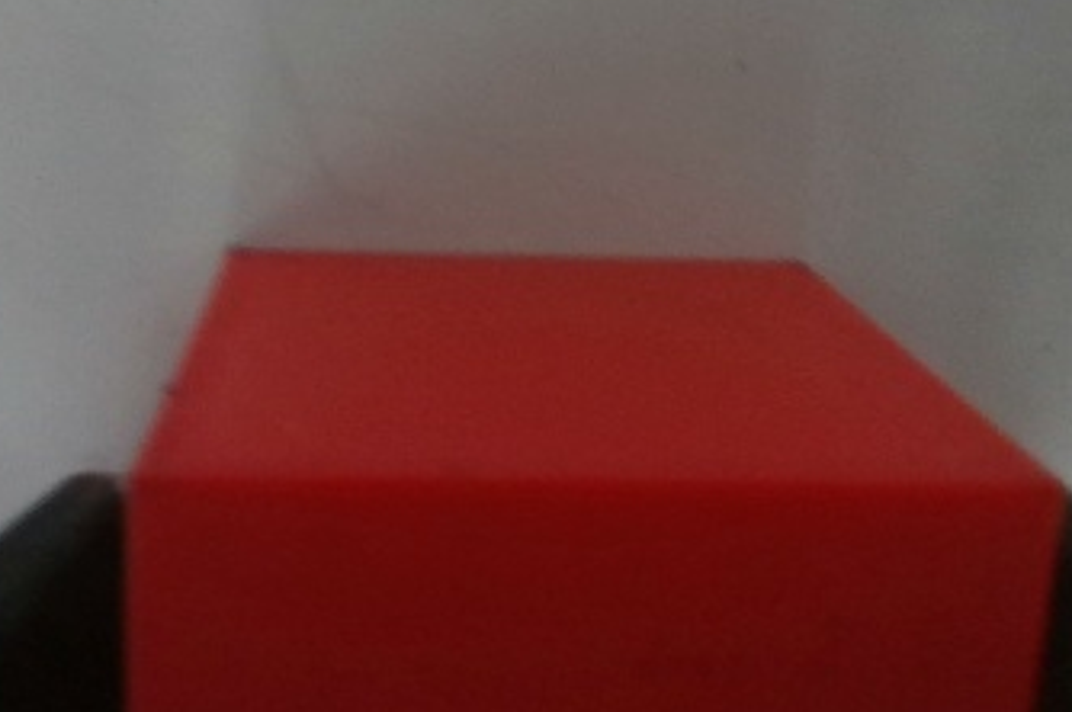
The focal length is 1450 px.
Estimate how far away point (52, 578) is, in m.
0.100
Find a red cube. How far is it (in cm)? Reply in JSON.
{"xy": [588, 534], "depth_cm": 8.8}
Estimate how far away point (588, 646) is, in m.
0.089
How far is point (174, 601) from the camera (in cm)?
8.7
